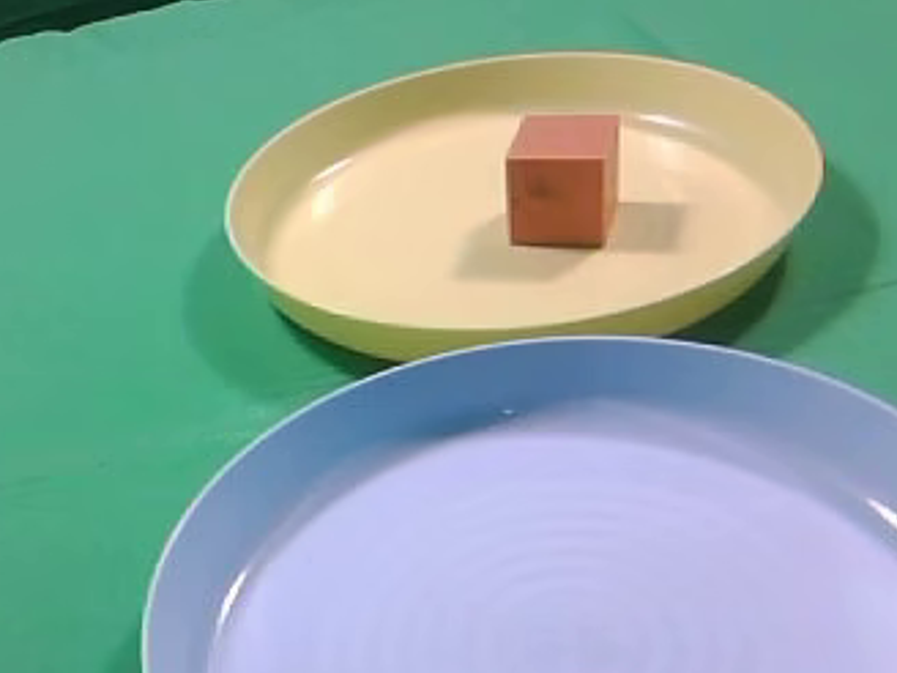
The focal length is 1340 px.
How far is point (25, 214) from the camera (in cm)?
54.6
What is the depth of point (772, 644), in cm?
31.0
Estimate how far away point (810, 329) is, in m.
0.408
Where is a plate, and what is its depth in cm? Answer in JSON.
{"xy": [354, 225], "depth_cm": 49.3}
